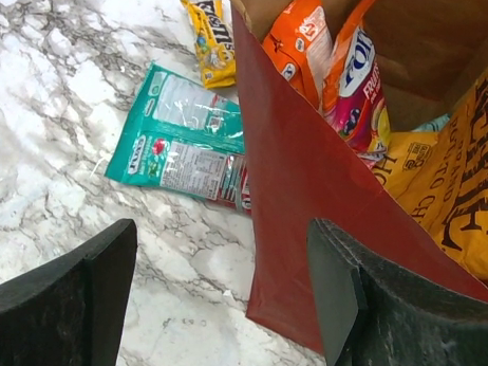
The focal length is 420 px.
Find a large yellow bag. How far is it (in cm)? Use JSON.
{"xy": [486, 183], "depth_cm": 23.5}
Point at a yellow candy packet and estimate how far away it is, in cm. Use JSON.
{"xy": [213, 46], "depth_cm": 46.6}
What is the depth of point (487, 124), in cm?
26.3
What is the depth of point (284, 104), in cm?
22.3
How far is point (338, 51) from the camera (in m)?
0.310
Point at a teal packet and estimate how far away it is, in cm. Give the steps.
Pixel: (181, 141)
Opposite edges: (177, 192), (215, 94)
Span in the image = sqrt((215 - 177)^2 + (192 - 94)^2) = 105 px
True span ≈ 10.9 cm
Distance from the camera = focal length * true span / span in the image = 420 * 10.9 / 105 = 43.6 cm
